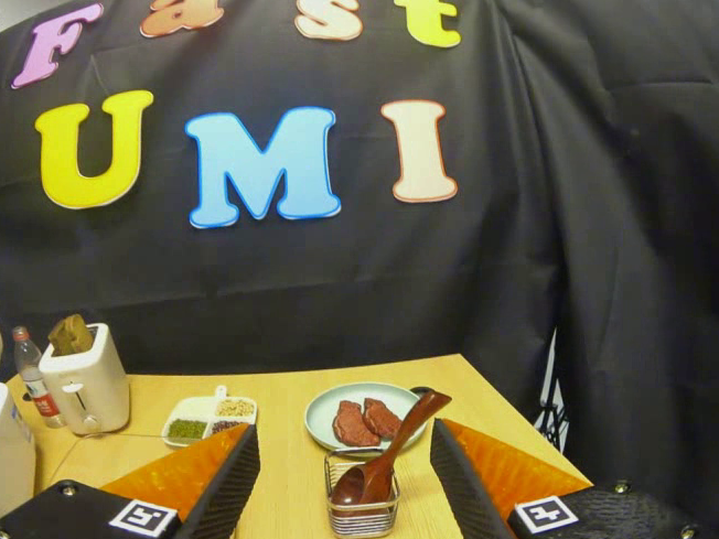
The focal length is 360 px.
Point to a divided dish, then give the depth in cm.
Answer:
[210, 420], 52.0 cm

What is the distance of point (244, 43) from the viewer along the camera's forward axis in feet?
2.247

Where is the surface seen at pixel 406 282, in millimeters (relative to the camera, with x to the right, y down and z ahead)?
(114, 36, 860)

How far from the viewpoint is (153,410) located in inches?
21.30

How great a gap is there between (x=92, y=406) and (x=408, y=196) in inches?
32.67

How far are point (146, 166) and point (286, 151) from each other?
0.332 meters

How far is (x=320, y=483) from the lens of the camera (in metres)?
0.401

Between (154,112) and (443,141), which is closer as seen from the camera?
(154,112)

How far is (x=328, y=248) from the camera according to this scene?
2.674 feet

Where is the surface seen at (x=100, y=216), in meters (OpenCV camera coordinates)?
(-0.599, -0.146, 0.660)

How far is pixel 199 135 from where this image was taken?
70.2 cm

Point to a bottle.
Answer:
(34, 389)

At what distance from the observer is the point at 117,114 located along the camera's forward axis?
62.2cm

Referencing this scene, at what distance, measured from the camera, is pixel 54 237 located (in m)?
0.624

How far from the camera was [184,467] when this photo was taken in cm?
9.1

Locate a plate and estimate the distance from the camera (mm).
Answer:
(323, 411), 566 mm

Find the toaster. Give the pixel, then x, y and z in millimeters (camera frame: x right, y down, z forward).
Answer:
[87,384], at (-434, 206, 417)

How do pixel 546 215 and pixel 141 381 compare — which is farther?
pixel 546 215

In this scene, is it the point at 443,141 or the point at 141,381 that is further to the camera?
the point at 443,141

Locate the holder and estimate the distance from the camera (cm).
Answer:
(362,511), 28.1 cm

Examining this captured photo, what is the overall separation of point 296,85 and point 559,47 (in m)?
0.774

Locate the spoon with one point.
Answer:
(390, 452)
